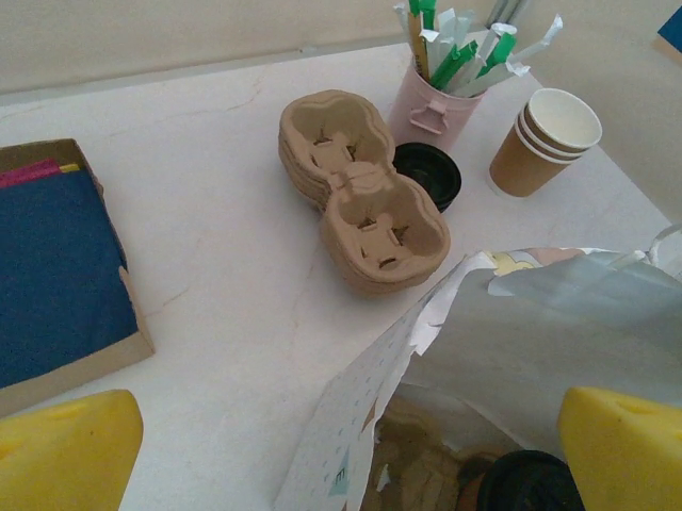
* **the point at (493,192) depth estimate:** 54 cm
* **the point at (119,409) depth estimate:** 9 cm
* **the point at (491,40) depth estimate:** 37 cm
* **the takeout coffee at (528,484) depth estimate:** 26 cm
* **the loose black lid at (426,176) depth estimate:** 50 cm
